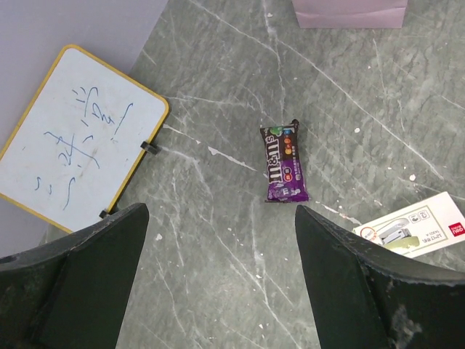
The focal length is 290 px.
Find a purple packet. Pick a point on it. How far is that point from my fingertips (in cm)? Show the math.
Where the fingertips would meet: pixel (234, 212), depth ≈ 14.9 cm
Purple packet: pixel (286, 188), depth ≈ 40.9 cm
Ahead = object depth - fingertip depth = 40.9 - 14.9 = 26.0 cm
Right of the fingertips ≈ 7.7 cm
Down from the fingertips ≈ -0.1 cm
Total distance = sqrt(ahead^2 + right^2 + down^2) = sqrt(26.0^2 + 7.7^2 + (-0.1)^2) = 27.1 cm
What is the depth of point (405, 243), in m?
0.320
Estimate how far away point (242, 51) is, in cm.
50.9
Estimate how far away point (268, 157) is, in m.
0.426
